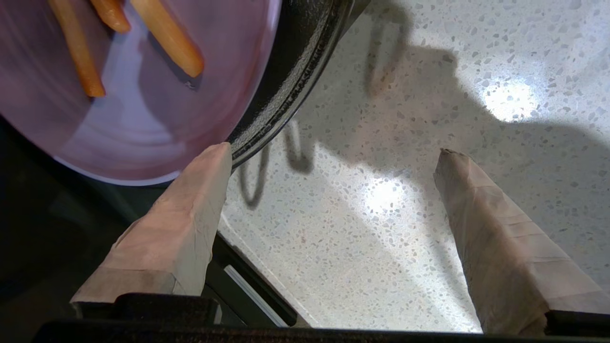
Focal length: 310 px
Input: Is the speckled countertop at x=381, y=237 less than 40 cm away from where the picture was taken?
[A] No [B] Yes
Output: [B] Yes
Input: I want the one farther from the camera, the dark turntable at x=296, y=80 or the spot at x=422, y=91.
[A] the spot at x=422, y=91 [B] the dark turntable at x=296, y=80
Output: [A] the spot at x=422, y=91
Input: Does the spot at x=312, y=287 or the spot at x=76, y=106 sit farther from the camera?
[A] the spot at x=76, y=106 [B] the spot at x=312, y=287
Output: [B] the spot at x=312, y=287
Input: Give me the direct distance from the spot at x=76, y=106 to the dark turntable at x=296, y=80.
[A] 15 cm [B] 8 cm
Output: [A] 15 cm
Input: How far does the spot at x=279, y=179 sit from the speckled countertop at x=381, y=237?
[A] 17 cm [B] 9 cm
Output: [B] 9 cm
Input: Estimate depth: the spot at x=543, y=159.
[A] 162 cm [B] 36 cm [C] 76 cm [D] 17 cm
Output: [D] 17 cm
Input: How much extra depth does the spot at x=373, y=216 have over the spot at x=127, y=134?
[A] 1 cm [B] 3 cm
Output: [B] 3 cm
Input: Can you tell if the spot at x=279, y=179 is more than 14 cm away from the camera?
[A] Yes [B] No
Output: [A] Yes
